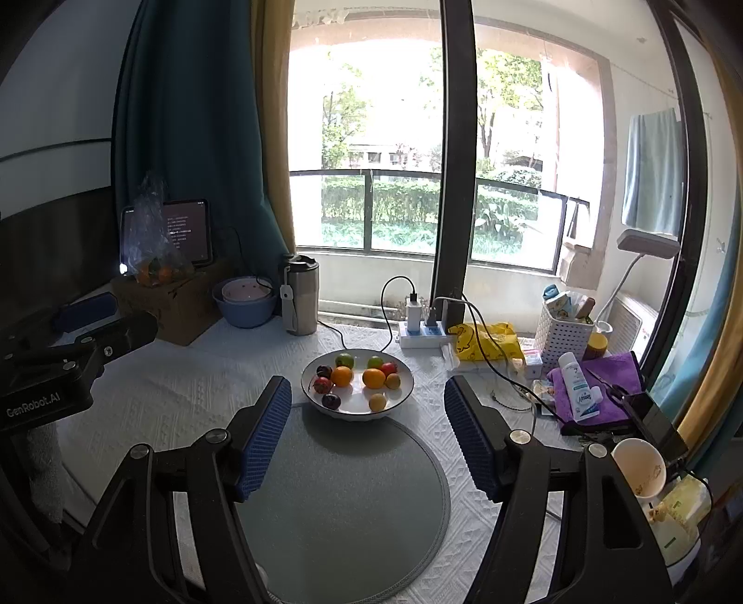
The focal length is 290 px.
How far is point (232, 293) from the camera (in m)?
0.642
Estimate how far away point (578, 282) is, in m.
1.798
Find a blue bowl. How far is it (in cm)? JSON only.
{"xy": [251, 313], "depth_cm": 59.8}
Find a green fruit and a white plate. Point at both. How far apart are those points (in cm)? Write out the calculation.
Green fruit: at (344, 359), depth ≈ 49.6 cm
White plate: at (354, 397), depth ≈ 43.7 cm
Gap in the image plane ≈ 5.4 cm
Depth gap = 49.6 − 43.7 = 5.9 cm
Straight-line distance = √(gap in the image plane² + depth gap²) = √(5.4² + 5.9²) = 8.0 cm
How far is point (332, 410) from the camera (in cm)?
40.1
